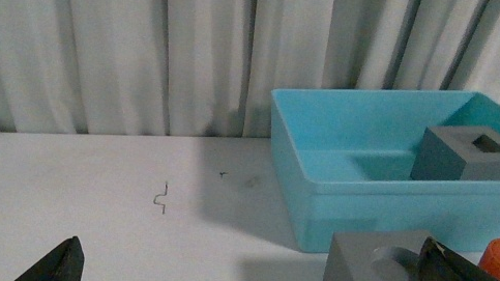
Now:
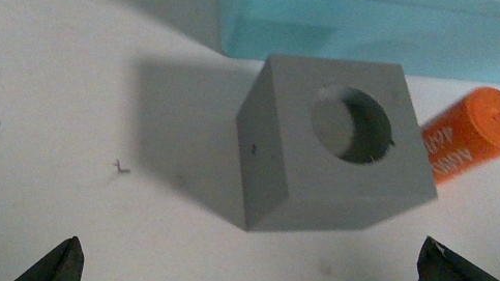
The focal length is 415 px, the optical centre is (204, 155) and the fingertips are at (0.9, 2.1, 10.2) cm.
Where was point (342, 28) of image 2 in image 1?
[382, 217]
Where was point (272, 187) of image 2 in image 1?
out of view
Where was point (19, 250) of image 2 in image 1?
out of view
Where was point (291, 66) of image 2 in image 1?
[350, 238]
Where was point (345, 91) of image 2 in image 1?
[393, 251]
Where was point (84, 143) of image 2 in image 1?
out of view
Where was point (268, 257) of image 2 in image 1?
out of view
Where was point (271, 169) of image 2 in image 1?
out of view
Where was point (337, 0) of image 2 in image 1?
[374, 198]
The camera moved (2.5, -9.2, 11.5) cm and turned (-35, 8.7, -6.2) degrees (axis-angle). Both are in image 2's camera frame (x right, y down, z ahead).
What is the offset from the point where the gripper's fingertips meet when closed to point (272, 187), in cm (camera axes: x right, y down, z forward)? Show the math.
In image 1: out of view, so can't triangulate
Depth by eye ≈ 23.4 cm
Right of the camera = (x - centre x) * depth / focal length = (272 - 204) * 23.4 / 415 = 3.8 cm
Down from the camera = (y - centre y) * depth / focal length = (187 - 155) * 23.4 / 415 = 1.8 cm
From the fingertips = (right, down, depth) - fingertips = (3.8, 1.8, 23.4) - (0.9, 2.1, 10.2) = (2.9, -0.3, 13.2) cm
Between the fingers? no
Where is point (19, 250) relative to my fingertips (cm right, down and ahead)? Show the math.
In image 1: out of view, so can't triangulate
Depth by eye ≈ 25.2 cm
Right of the camera ≈ -11.4 cm
Down from the camera ≈ 5.8 cm
From the fingertips = (right, down, depth) - fingertips = (-11.4, 5.8, 25.2) - (0.9, 2.1, 10.2) = (-12.3, 3.7, 15.0) cm
Between the fingers? no
